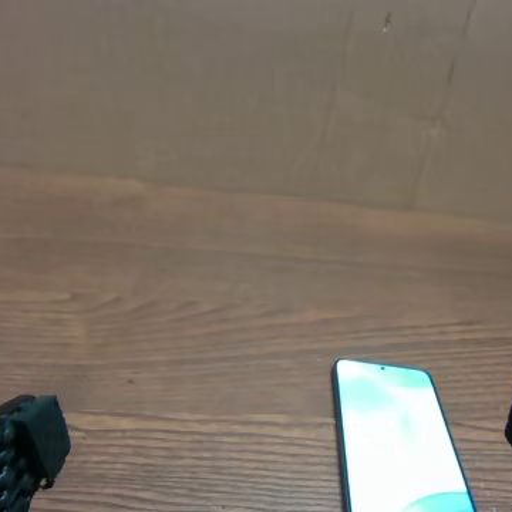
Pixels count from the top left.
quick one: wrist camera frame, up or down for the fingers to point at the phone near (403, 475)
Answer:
Go down to aim at the phone near (403, 475).
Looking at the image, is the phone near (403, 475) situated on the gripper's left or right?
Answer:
It's right for the phone near (403, 475).
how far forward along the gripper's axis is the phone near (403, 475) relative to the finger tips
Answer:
Close to 11.8cm.
